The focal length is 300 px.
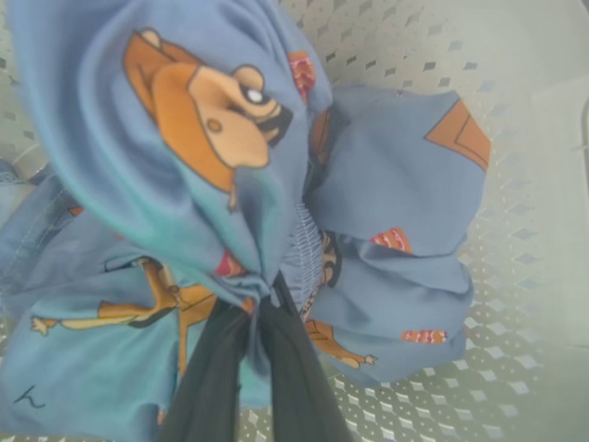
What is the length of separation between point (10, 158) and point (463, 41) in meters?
0.21

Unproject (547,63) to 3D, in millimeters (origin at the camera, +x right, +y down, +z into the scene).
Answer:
(101, -63, 126)

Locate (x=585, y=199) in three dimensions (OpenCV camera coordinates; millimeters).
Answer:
(118, -9, 131)

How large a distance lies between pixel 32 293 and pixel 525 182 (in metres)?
0.22

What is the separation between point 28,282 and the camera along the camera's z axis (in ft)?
0.37

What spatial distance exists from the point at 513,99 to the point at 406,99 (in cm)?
5.3

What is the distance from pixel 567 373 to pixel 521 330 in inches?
0.93

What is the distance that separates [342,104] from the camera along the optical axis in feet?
0.48

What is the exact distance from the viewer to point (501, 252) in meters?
0.17

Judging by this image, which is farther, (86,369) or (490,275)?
(490,275)

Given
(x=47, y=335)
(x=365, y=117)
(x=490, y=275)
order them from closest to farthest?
(x=47, y=335)
(x=365, y=117)
(x=490, y=275)

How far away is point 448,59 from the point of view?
144mm

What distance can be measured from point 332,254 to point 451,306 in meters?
0.05

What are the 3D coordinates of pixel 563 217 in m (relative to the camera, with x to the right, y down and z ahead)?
(0.116, -0.002, 0.139)

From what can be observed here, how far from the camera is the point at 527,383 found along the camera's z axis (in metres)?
0.15

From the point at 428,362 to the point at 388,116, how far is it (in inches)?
4.30

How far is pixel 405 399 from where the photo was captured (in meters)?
0.17

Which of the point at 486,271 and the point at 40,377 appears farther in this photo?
the point at 486,271

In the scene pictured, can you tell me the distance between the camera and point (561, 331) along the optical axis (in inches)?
5.71

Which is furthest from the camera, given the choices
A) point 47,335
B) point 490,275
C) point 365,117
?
point 490,275

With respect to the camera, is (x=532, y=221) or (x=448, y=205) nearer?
(x=448, y=205)

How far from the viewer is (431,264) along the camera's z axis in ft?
0.39

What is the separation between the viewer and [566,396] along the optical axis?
0.14 m
